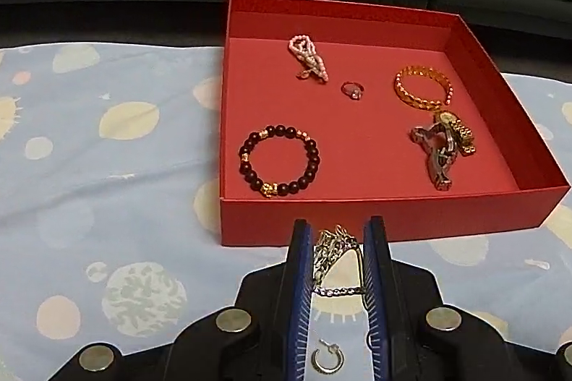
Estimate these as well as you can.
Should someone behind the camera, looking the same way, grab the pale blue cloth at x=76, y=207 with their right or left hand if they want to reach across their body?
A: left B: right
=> B
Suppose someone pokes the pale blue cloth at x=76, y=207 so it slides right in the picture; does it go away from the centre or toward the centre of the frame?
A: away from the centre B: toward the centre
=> B
